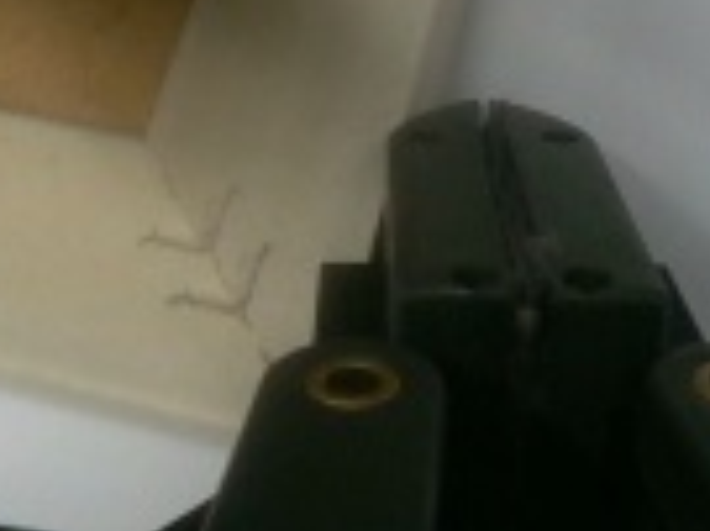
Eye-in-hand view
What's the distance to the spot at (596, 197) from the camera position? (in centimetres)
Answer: About 8.6 cm from the camera.
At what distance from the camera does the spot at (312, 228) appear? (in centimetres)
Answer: 10.3 cm or so.
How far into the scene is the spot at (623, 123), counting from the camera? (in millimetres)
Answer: Estimated at 117 mm.
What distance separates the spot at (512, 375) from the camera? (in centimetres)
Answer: I'd estimate 7.8 cm.
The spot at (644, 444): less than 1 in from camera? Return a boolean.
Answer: false
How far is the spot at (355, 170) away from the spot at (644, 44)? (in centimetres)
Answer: That's roughly 3.7 cm.
